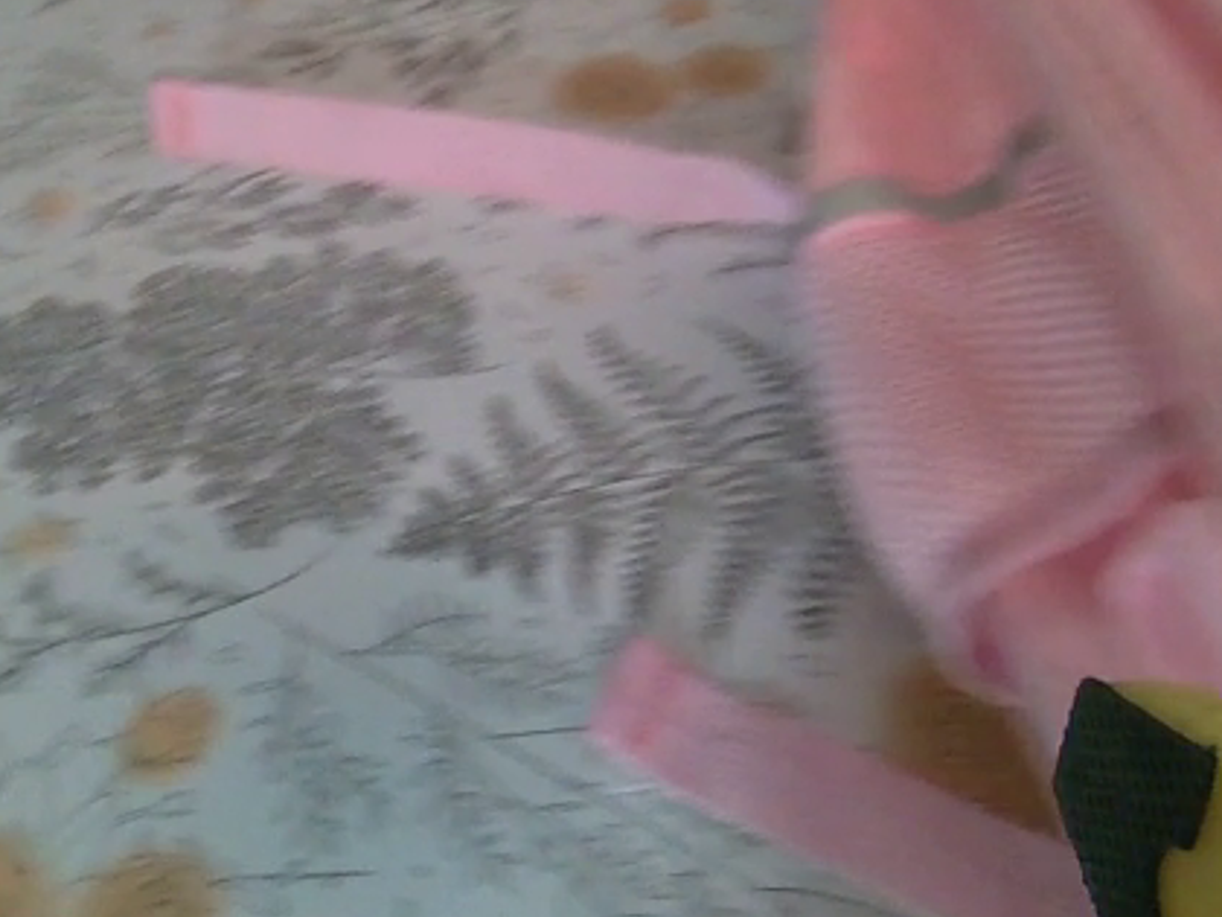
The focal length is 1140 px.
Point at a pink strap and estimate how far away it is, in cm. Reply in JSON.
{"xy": [755, 764], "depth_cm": 23.9}
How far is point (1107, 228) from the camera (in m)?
0.188
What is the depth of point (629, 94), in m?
0.392
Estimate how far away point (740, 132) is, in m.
0.375
